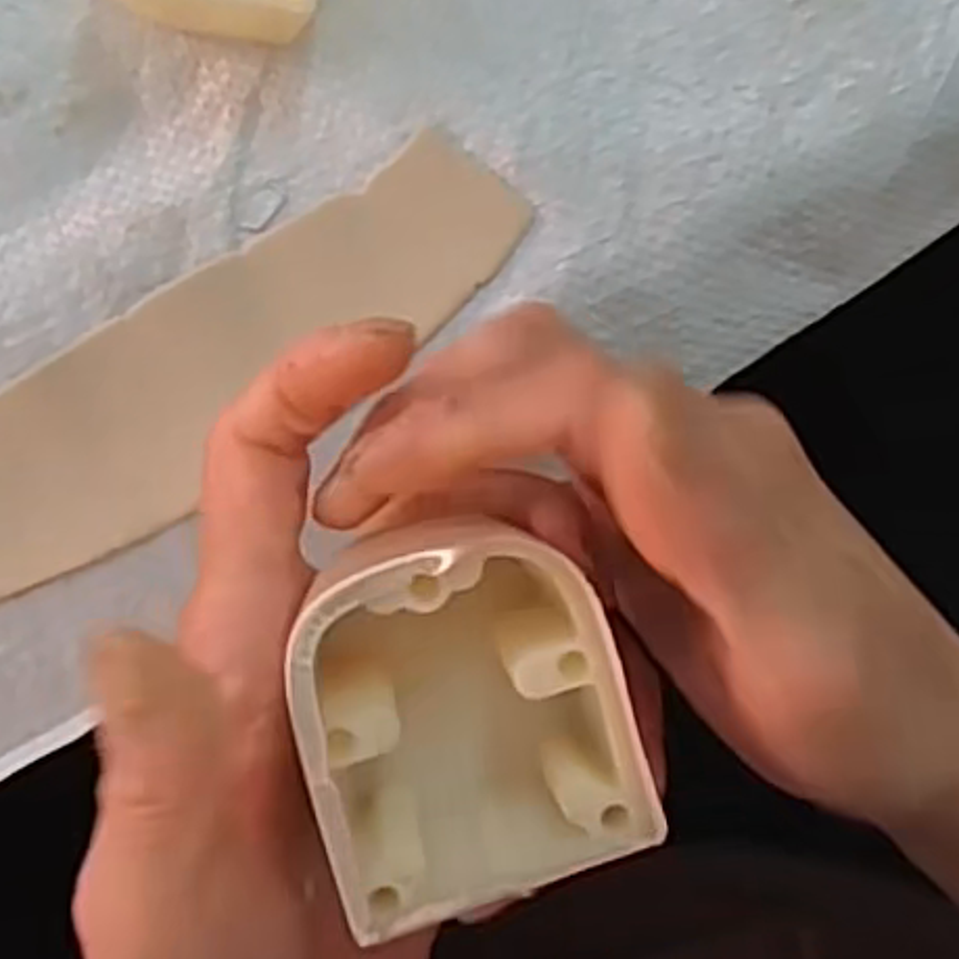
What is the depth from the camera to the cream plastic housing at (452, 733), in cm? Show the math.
Edges: (387, 532), (498, 911)
Real span across the line of sight ≈ 6.5 cm
Apparent span = √((498 - 387)² + (911 - 532)²) = 395 px
Focal length ≈ 1160 px
Depth = focal length · real span / apparent span = 1160 · 6.5 / 395 = 19.1 cm
